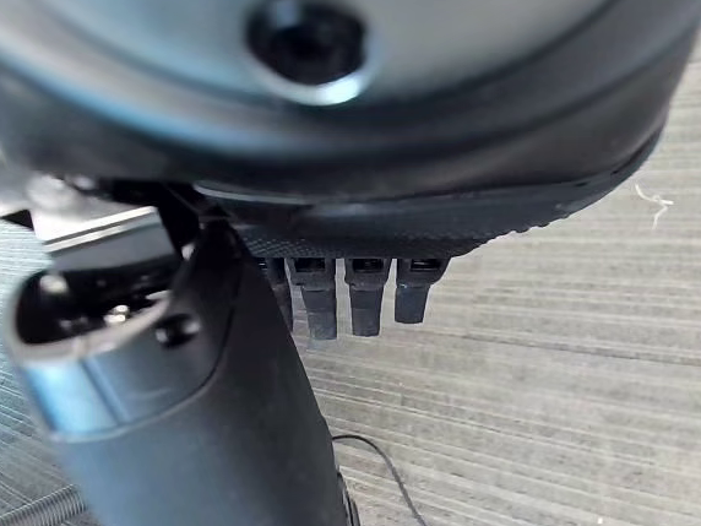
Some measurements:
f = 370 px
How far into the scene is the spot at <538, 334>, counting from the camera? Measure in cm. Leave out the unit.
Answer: 58.6
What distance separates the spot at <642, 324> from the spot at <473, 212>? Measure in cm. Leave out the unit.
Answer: 63.3
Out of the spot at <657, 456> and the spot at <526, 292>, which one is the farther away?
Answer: spot at <526, 292>
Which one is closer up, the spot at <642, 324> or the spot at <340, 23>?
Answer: spot at <340, 23>
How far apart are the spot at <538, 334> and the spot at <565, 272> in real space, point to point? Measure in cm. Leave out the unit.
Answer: 11.9
